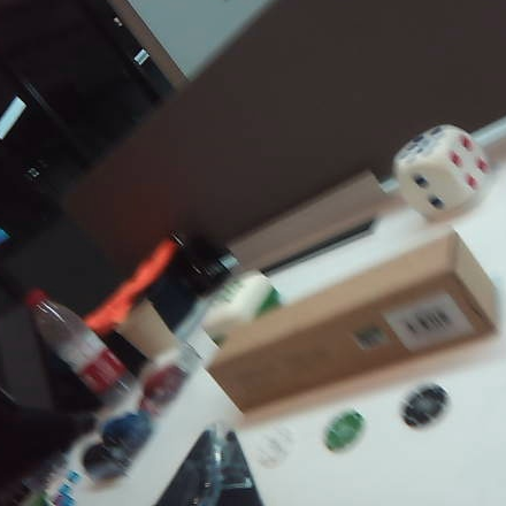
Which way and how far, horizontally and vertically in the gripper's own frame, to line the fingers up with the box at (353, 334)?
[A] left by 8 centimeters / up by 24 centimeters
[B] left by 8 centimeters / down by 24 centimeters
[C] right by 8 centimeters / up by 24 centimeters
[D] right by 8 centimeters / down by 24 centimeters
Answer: D
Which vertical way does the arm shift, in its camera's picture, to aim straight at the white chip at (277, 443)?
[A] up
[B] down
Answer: B
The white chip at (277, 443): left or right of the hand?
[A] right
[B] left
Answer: A
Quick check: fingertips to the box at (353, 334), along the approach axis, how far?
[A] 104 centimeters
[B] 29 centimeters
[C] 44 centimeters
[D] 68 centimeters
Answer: B
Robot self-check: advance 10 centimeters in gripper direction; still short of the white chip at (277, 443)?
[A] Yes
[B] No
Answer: A
